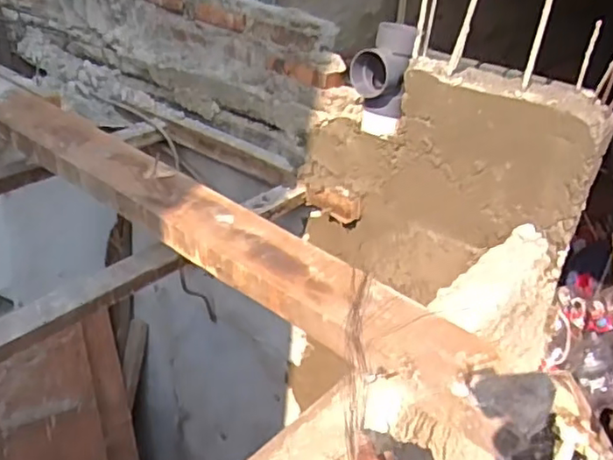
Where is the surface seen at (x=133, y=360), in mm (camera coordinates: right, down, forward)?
(-636, 480, 2290)

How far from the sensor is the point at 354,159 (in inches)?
55.58

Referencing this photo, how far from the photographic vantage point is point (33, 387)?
1.957 metres

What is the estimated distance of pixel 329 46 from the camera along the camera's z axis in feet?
4.724

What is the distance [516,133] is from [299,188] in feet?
1.716

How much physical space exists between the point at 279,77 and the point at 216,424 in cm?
123.4

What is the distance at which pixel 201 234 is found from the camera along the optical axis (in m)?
0.973

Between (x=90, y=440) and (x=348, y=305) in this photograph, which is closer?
(x=348, y=305)

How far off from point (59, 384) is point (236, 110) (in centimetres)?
108.0

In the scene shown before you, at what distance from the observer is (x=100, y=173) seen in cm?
108.6

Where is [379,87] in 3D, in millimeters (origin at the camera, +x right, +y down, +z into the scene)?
(152, -297, 1298)

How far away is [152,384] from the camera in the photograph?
93.08 inches

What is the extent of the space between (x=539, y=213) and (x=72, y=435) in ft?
5.367

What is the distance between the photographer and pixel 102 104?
1.843 meters

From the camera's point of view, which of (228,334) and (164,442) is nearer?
(228,334)

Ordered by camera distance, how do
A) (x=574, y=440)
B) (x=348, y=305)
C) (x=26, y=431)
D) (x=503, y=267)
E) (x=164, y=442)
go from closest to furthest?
1. (x=348, y=305)
2. (x=503, y=267)
3. (x=574, y=440)
4. (x=26, y=431)
5. (x=164, y=442)

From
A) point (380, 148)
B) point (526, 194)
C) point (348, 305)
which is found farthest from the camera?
point (380, 148)

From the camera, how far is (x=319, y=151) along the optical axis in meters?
1.483

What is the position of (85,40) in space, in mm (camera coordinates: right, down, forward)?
(-681, -583, 1923)

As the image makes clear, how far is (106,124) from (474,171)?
111.5cm

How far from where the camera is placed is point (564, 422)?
5.967ft

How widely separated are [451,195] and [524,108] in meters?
0.241

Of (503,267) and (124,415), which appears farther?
(124,415)
